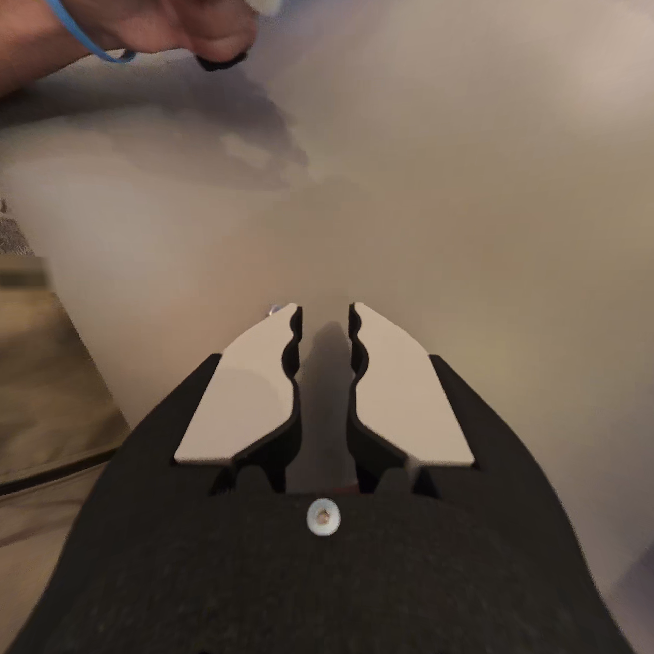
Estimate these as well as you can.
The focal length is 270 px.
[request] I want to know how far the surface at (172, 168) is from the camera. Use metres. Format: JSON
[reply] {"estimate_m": 0.201}
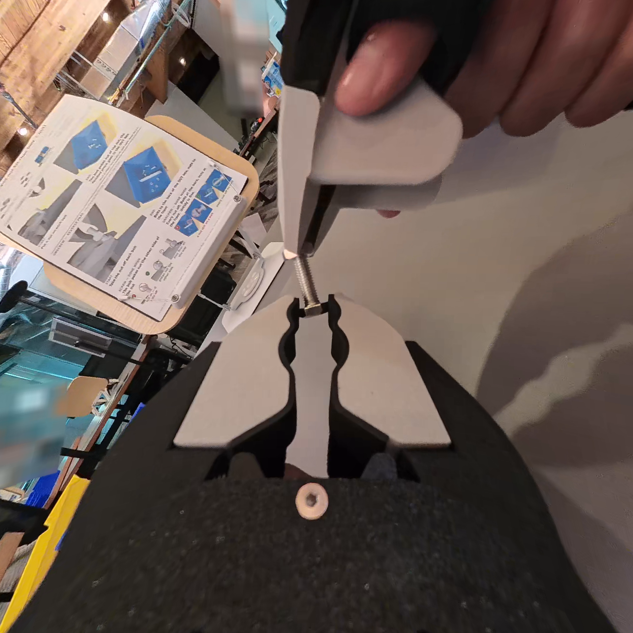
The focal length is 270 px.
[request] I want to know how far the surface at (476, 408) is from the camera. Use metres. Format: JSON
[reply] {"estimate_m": 0.071}
